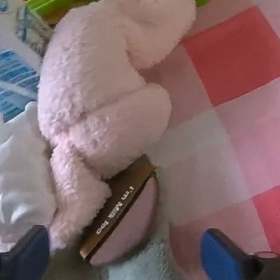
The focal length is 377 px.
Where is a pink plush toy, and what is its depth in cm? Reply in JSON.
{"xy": [99, 80], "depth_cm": 17.5}
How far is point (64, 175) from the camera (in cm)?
18.4
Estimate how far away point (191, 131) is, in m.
0.208
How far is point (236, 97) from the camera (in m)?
0.202
